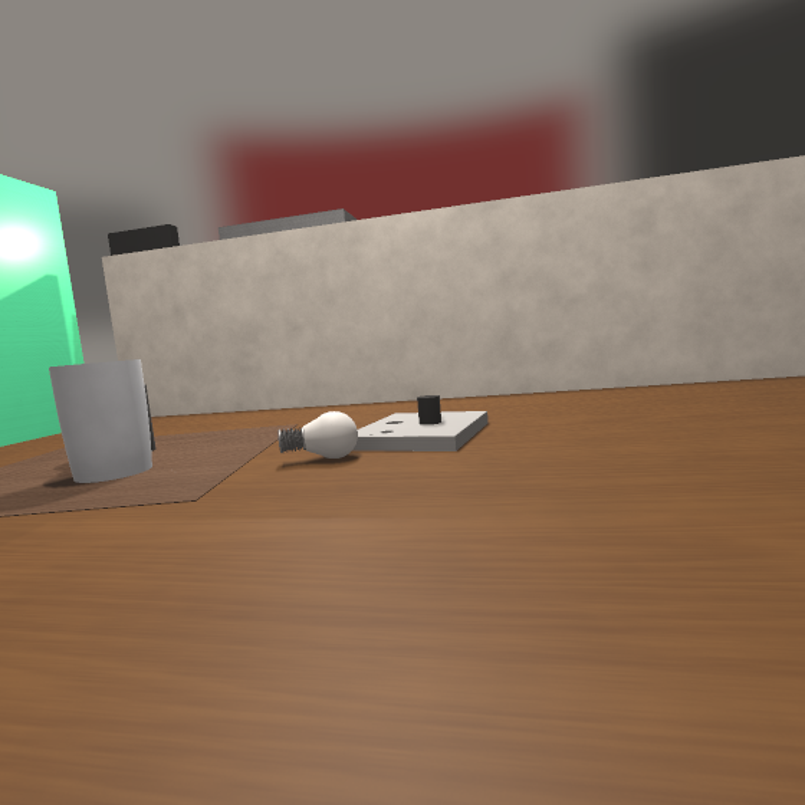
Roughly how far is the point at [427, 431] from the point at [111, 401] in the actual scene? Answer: 32.8 cm.
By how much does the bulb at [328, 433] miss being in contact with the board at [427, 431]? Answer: 0.9 cm.
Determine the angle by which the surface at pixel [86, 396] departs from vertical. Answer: 1°.
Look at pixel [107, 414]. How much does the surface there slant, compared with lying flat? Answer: 88°.
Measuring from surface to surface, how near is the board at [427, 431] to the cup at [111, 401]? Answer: 21.2 cm.
